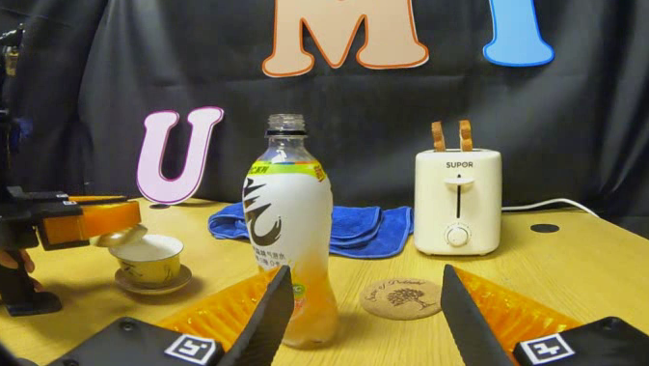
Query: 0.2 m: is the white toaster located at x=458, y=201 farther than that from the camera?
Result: Yes.
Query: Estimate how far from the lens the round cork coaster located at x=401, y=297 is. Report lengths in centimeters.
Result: 30.2 cm.
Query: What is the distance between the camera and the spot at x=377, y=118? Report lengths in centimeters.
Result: 61.0 cm.
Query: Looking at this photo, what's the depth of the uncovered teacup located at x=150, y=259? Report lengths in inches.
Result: 10.5 in.
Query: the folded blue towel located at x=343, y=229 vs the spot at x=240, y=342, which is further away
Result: The folded blue towel located at x=343, y=229.
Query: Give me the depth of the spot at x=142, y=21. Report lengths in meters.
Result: 0.728 m.
